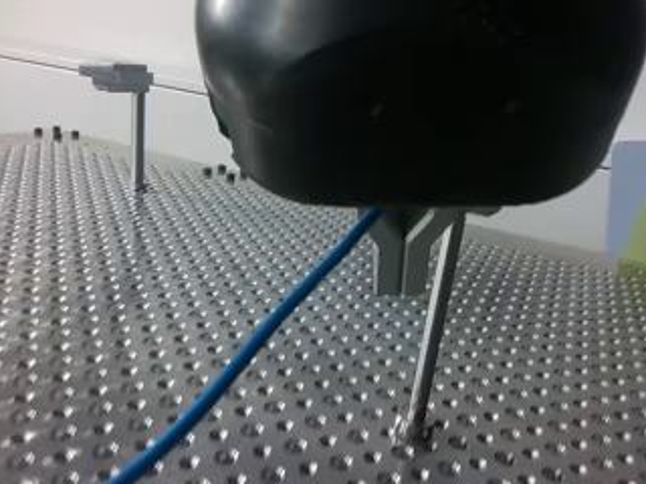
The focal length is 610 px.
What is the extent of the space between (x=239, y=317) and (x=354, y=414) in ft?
0.35

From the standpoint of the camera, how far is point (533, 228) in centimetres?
104.4

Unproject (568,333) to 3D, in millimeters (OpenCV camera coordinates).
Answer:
(161, 60, 395)

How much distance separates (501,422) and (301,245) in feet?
0.83

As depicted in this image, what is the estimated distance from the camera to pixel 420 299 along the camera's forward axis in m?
0.42

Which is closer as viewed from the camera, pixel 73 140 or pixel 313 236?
pixel 313 236

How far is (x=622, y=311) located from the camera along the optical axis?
0.45 meters

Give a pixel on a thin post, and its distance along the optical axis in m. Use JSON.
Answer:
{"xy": [433, 333], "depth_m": 0.251}

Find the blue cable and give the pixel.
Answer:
(251, 353)

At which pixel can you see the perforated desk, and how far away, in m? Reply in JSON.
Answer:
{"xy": [69, 303], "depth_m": 0.346}

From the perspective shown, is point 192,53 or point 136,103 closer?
point 136,103

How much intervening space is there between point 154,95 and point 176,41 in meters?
0.30

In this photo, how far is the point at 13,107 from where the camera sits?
4.799 feet

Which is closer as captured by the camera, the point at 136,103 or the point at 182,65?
the point at 136,103

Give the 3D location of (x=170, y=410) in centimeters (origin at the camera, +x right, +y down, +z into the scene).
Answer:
(-6.4, 7.1, 26.2)

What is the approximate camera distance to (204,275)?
1.348ft

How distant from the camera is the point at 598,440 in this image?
28.1 centimetres

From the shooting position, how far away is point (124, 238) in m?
0.46

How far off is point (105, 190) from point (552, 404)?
435 millimetres

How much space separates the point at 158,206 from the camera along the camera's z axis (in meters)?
0.55
